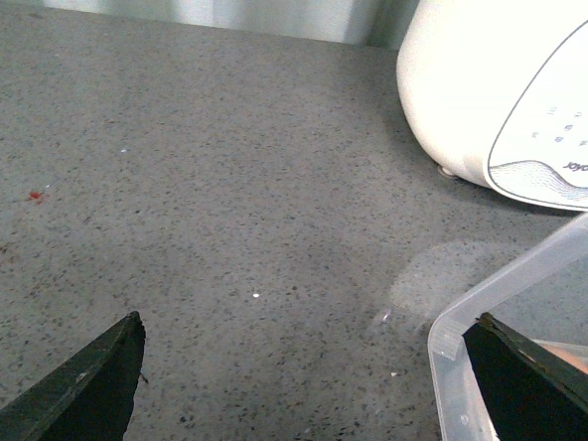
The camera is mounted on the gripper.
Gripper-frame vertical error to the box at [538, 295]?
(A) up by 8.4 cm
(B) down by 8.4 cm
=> B
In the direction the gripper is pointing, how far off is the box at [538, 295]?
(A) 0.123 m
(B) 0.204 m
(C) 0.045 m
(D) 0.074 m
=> A
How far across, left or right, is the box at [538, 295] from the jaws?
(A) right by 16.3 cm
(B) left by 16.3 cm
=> A
